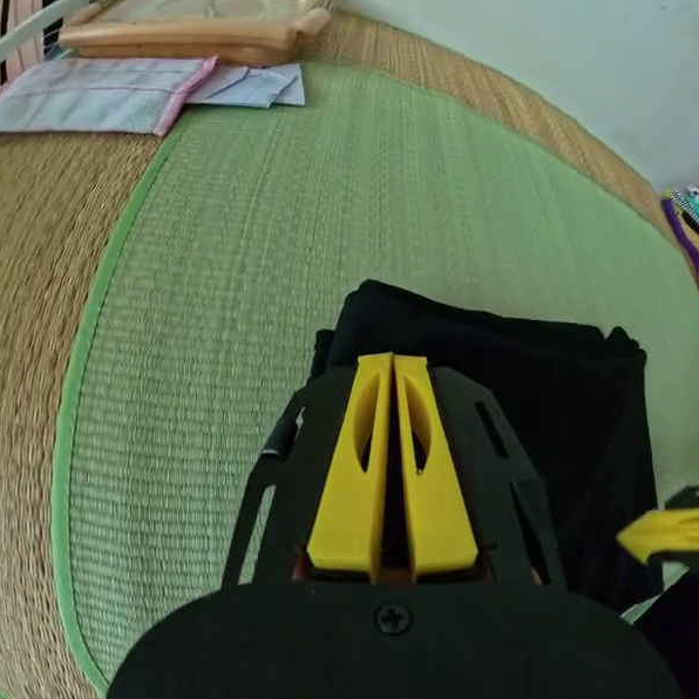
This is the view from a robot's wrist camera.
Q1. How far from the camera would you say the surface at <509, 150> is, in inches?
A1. Its depth is about 17.1 in.

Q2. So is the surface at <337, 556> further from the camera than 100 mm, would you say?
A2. Nope.

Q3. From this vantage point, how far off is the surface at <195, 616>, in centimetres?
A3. The depth is 4.5 cm.

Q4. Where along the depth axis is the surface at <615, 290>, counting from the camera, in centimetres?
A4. The depth is 40.4 cm.

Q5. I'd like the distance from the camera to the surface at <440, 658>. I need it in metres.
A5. Around 0.036 m.

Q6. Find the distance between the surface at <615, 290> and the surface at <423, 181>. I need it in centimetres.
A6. 34.7 cm

